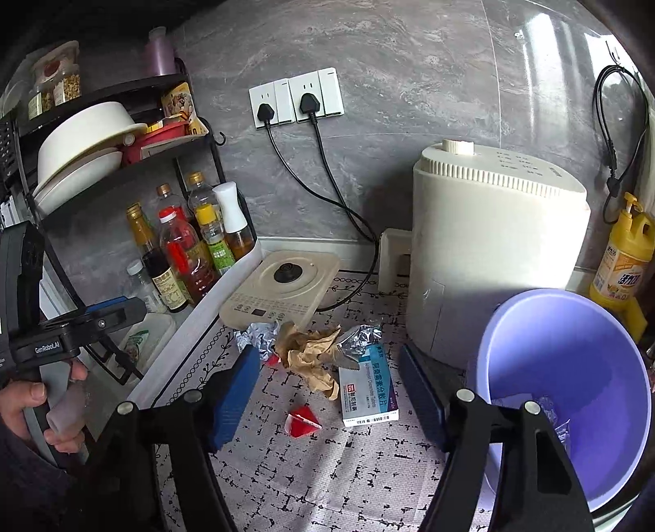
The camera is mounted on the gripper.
**Question:** So is the point at [427, 80] further from the camera than 50 centimeters, would you say?
(a) Yes
(b) No
**Answer:** b

**Question:** In this picture, how far from the camera is the point at [197, 276]?
(a) 23.4 centimeters
(b) 45.2 centimeters
**Answer:** b

**Question:** Tell me the distance between the camera and the medicine box at pixel [367, 393].
(a) 58.1 centimeters
(b) 27.0 centimeters
**Answer:** b

**Question:** What's the depth to the mat at pixel [328, 471]?
(a) 46.6 centimeters
(b) 22.0 centimeters
**Answer:** b

**Question:** How far away from the viewer does the air fryer at pixel [491, 246] sit?
(a) 12.2 centimeters
(b) 18.1 centimeters
(c) 26.8 centimeters
(d) 39.8 centimeters
**Answer:** b

**Question:** Please tell me whether the brown paper at pixel [311, 352] or the point at [323, 309] is farther from the camera.
(a) the brown paper at pixel [311, 352]
(b) the point at [323, 309]
**Answer:** b

